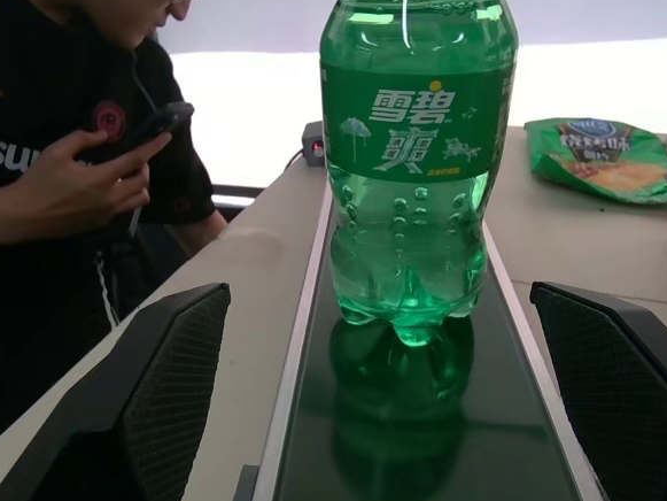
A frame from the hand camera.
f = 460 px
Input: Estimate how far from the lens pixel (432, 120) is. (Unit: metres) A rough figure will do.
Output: 0.13
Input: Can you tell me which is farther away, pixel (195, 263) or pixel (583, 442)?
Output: pixel (195, 263)
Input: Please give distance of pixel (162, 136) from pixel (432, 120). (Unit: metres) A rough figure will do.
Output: 0.45
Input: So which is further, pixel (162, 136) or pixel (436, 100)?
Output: pixel (162, 136)
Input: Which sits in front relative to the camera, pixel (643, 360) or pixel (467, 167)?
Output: pixel (643, 360)
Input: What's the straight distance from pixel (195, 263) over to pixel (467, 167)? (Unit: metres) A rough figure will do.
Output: 0.31
